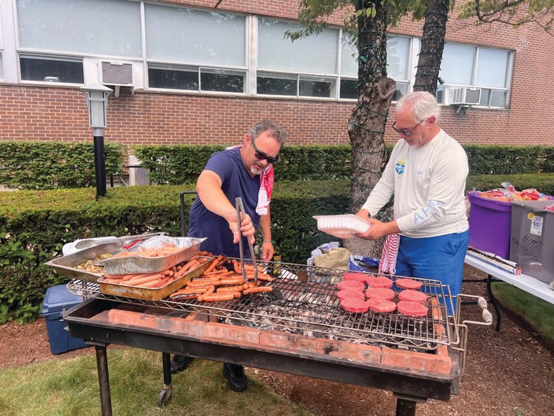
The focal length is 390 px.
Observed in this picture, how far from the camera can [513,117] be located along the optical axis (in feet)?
42.4

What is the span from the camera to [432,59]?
4449mm

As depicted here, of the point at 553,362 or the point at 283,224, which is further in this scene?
the point at 283,224

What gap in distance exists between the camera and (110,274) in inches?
79.0

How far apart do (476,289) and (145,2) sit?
8655mm

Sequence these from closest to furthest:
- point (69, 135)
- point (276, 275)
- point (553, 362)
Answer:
point (276, 275), point (553, 362), point (69, 135)

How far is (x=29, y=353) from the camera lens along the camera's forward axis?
3.58 meters

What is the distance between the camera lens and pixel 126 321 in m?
1.99

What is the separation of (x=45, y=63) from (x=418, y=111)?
27.7 feet

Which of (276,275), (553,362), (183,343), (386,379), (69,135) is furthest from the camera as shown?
(69,135)

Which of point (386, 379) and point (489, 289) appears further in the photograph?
point (489, 289)

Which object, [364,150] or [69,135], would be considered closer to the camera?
[364,150]

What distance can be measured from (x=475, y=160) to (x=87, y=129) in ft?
30.5

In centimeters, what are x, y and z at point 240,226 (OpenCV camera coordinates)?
(-20, 10, 219)

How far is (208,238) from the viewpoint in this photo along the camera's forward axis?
2889 millimetres

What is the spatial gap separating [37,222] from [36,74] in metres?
5.92

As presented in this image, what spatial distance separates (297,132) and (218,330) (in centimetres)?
903

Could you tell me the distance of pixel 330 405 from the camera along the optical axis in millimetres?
2988

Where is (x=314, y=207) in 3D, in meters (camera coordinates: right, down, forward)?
(0.48, 0.00, 5.00)

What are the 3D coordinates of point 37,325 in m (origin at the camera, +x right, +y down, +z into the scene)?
(-2.45, 1.20, 4.01)

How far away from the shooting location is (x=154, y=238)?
8.09 feet

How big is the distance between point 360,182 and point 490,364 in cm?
222

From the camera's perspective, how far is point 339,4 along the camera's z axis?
5723mm
